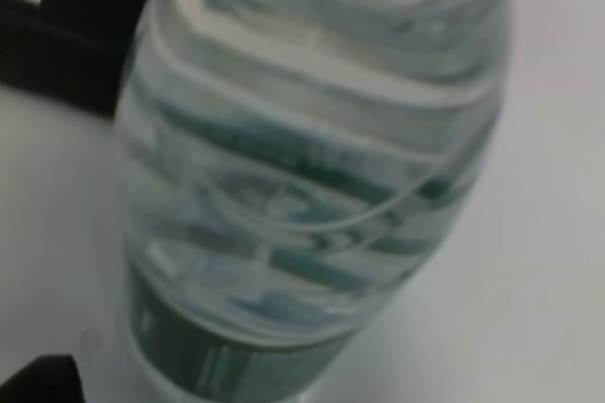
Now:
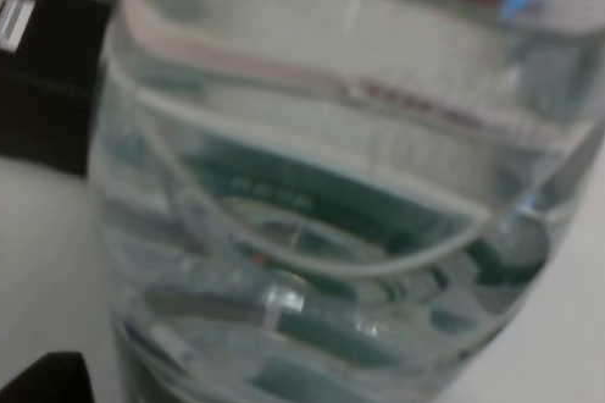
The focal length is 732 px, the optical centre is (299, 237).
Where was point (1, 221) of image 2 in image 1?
[22, 150]
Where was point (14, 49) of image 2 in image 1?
[38, 1]
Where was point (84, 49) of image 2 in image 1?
[100, 3]
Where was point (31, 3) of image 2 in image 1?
out of view
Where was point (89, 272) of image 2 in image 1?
[99, 200]
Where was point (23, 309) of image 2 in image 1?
[42, 229]
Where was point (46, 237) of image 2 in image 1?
[62, 166]
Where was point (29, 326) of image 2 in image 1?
[48, 244]
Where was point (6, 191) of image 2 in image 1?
[26, 122]
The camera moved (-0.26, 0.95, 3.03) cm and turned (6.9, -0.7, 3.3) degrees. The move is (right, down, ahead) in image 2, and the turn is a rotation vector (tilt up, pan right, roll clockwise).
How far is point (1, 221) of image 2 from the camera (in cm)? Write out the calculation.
Same point in image 1: (22, 150)
Lens distortion: small
Without the rotation = (22, 150) rotated by (-6.9, 0.7, -3.3) degrees = (32, 254)
Disparity in y = 254 - 221 = 33 px
Pixels from centre = 254 - 237 = 17 px
Depth = (focal length × move down - pixels from centre × move ahead) / disparity = (732 × 0.95 - 17 × 3.03) / 33 = (695.4 - 51.51) / 33 = 643.89 / 33 = 19.5 cm
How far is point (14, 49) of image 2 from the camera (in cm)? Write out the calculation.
Same point in image 1: (38, 1)
Lens distortion: small
Without the rotation = (38, 1) rotated by (-6.9, 0.7, -3.3) degrees = (45, 110)
Disparity in y = 110 - 49 = 61 px
Pixels from centre = 110 - 237 = -127 px
Depth = (focal length × move down - pixels from centre × move ahead) / disparity = (732 × 0.95 - (-127) × 3.03) / 61 = (695.4 - (-384.81)) / 61 = 1080.21 / 61 = 17.7 cm
